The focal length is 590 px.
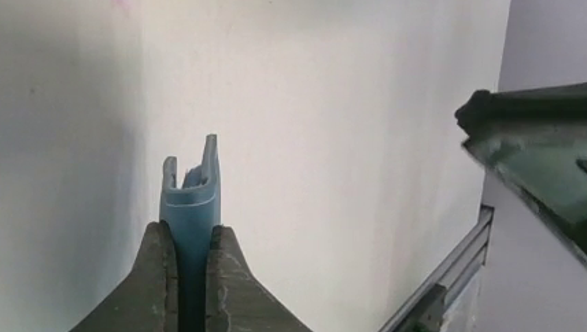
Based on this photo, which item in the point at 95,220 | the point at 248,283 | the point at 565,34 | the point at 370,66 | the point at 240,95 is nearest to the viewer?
the point at 248,283

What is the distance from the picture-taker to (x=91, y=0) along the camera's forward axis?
0.574 ft

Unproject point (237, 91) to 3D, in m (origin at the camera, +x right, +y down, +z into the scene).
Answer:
(-0.025, -0.032, 0.254)

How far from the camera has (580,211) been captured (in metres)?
0.23

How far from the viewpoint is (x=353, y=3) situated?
33.7cm

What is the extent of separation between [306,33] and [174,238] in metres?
0.19

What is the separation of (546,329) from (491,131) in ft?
2.21

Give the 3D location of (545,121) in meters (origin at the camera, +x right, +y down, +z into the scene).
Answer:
(0.082, -0.015, 0.209)

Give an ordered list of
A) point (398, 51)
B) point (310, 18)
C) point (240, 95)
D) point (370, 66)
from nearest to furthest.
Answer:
1. point (240, 95)
2. point (310, 18)
3. point (370, 66)
4. point (398, 51)

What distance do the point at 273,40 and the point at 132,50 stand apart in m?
0.09

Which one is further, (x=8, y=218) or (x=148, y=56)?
(x=148, y=56)

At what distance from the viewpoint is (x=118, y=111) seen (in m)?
0.19

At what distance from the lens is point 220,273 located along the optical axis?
0.346 ft

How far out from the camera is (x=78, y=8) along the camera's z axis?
0.562 ft

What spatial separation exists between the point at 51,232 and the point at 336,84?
20.0 centimetres

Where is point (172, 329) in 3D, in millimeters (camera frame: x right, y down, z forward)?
(-17, 23, 83)

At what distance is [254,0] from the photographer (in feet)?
0.83

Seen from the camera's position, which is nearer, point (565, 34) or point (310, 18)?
point (310, 18)

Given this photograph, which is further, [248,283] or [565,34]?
[565,34]

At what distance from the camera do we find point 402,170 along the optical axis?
464 millimetres

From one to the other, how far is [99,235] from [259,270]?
0.12 metres

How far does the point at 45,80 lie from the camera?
165 mm

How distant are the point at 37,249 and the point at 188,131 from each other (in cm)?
7.8
